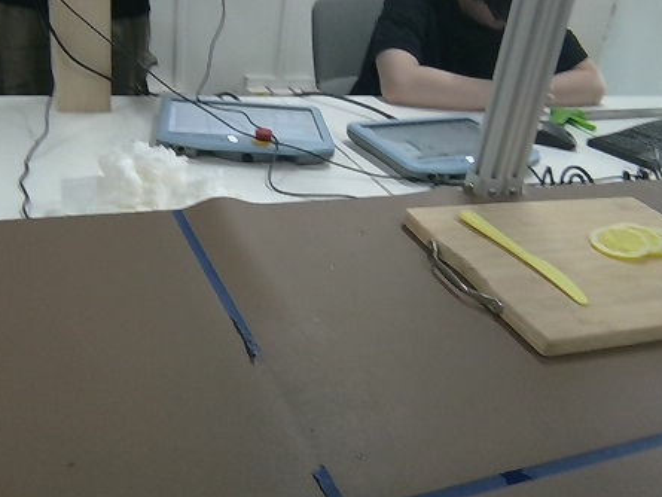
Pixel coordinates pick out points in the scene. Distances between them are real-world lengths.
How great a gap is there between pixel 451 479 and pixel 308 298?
211 mm

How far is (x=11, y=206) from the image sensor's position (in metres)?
0.864

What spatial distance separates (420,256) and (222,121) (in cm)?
60.3

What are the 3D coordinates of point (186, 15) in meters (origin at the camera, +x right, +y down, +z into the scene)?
(-0.527, -0.852, 2.477)

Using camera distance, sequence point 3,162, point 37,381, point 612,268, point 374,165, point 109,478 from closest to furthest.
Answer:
point 109,478, point 37,381, point 612,268, point 3,162, point 374,165

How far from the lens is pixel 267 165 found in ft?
3.608

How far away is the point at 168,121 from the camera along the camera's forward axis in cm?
114.4

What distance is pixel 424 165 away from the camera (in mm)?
1136

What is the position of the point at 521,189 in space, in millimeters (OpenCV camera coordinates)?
(231, -72, 863)

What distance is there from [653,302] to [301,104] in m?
0.819

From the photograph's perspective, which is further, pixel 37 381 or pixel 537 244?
pixel 537 244

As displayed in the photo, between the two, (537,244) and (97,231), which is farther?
(537,244)

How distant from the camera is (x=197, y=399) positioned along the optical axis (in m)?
0.470

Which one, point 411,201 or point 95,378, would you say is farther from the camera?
point 411,201

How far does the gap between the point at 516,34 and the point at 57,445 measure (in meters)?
0.615

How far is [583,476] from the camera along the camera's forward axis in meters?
0.470

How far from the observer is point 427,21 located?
1581mm

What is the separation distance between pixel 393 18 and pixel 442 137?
45.1cm

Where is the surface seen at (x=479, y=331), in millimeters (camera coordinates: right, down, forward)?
(126, 70, 603)

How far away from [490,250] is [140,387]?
1.235 feet

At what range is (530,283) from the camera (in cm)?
64.8

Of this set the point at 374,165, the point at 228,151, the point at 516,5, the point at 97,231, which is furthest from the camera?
the point at 374,165

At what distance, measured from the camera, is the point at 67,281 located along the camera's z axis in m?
0.566
